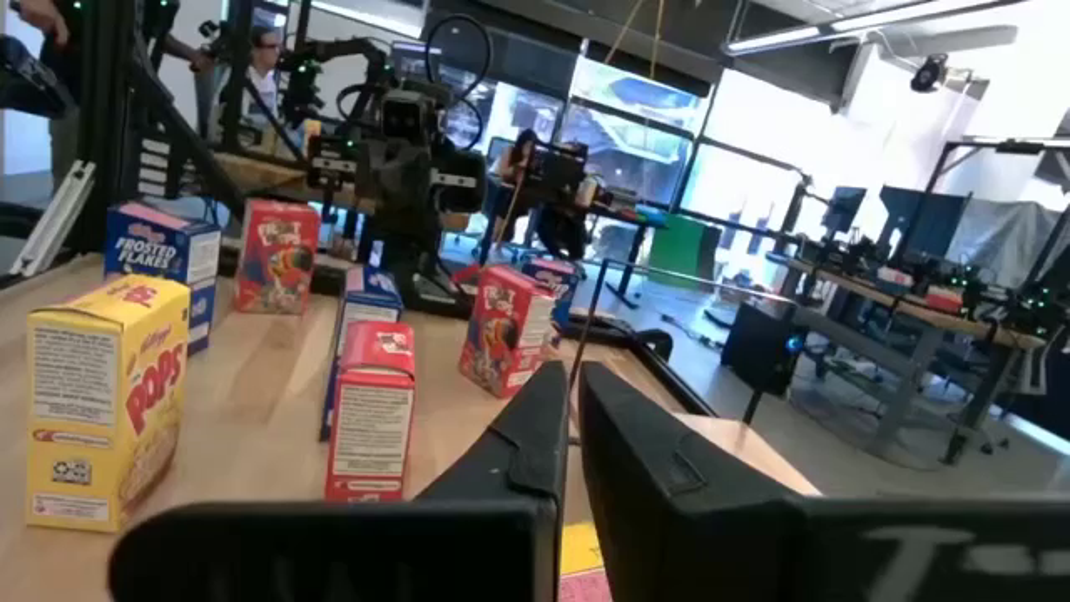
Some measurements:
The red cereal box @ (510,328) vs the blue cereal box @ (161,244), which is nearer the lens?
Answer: Of the red cereal box @ (510,328) and the blue cereal box @ (161,244), the shallower in depth is the blue cereal box.
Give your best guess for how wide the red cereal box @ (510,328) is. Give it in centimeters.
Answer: For the red cereal box @ (510,328), the width is 8.4 centimeters.
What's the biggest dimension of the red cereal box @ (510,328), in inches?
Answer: Tip to tip, the red cereal box @ (510,328) measures about 5.0 inches.
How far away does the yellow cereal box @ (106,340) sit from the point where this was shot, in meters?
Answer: The camera sees the yellow cereal box @ (106,340) at a depth of 0.256 meters.
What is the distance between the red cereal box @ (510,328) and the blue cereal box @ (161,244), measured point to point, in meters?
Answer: Taking depth into account, the red cereal box @ (510,328) and the blue cereal box @ (161,244) are 0.312 meters apart.
